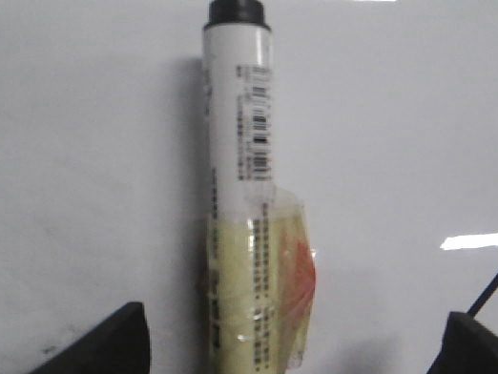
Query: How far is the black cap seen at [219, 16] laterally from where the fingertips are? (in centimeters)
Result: 1.5 centimeters left.
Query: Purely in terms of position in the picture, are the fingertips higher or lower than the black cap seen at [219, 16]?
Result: In the picture, the fingertips appear lower than the black cap seen at [219, 16].
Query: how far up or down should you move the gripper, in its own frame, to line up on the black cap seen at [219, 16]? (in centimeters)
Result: It's 7.5 centimeters up.
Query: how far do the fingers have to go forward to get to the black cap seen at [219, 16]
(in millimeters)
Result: It's 9 millimeters.
